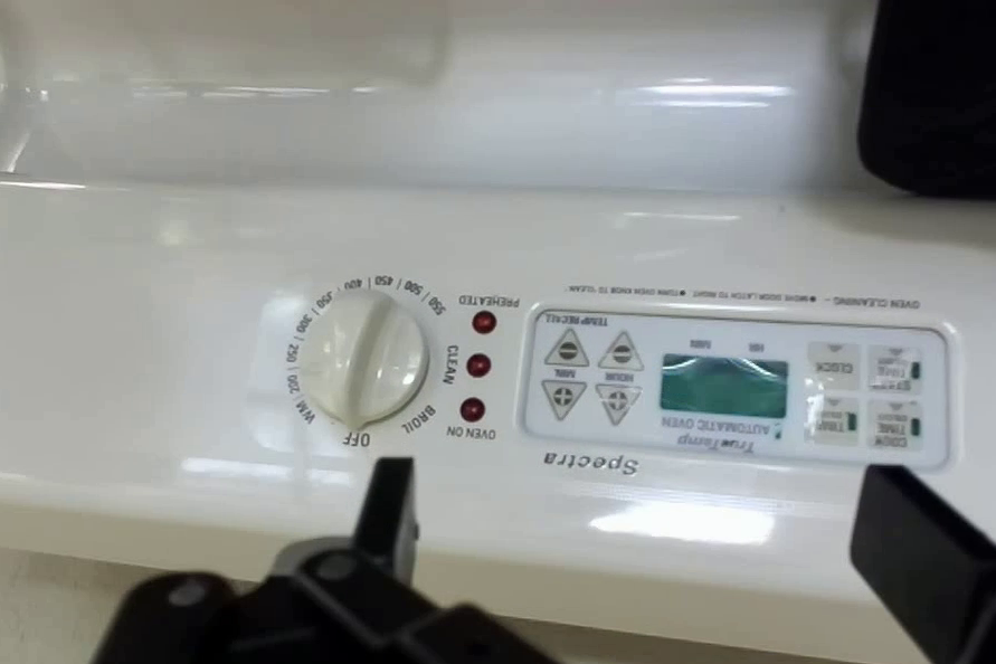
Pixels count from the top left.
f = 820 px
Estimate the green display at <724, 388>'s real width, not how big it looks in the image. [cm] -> About 2.1 cm.
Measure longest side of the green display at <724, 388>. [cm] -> About 4.3 cm.
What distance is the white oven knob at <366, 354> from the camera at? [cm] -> About 30.5 cm.
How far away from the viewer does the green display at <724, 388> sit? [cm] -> About 29.5 cm.
